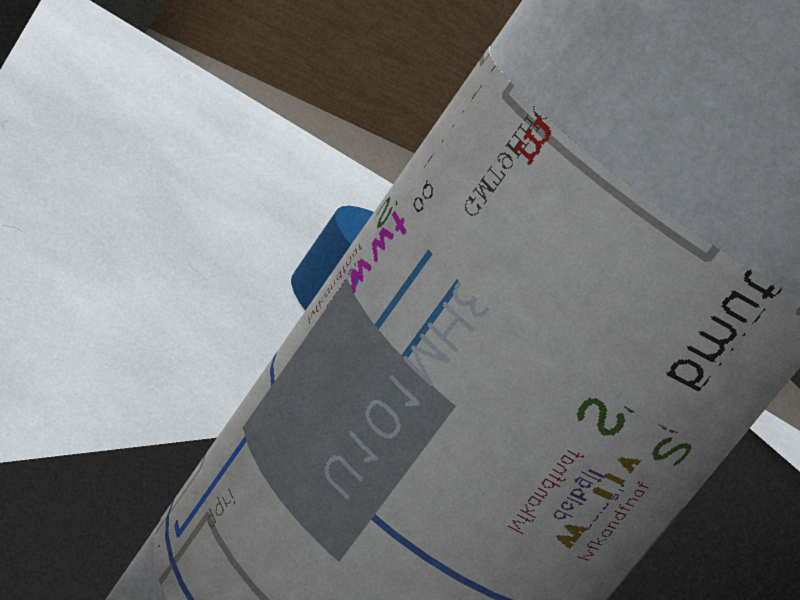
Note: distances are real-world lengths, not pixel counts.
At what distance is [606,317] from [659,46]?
0.090 feet

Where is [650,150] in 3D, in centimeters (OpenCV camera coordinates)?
(2.5, -1.5, 15.3)

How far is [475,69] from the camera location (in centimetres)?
17.4

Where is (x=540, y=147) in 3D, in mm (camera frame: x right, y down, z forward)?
(14, -15, 158)

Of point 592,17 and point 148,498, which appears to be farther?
point 148,498

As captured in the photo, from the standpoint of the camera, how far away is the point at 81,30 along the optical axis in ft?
1.418

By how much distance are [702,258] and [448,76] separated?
3.502 m

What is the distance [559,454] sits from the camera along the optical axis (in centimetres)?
16.2

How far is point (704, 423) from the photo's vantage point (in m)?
0.165

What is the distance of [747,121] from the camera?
0.492 feet

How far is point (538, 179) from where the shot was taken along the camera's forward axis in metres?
0.158

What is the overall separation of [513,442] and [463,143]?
3.2cm

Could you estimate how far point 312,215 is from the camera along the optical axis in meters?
0.417

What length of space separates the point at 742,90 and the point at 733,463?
298mm

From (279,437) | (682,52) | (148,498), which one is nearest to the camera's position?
(682,52)

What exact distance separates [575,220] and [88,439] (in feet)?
0.388

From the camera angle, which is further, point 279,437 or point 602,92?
point 279,437

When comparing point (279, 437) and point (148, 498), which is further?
point (148, 498)

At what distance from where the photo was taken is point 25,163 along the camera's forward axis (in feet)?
1.076

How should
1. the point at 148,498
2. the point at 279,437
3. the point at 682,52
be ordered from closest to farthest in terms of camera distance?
1. the point at 682,52
2. the point at 279,437
3. the point at 148,498

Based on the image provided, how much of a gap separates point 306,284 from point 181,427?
0.298ft

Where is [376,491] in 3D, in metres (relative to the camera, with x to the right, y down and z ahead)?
(-0.003, 0.020, 0.167)

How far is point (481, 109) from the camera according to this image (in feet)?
0.545
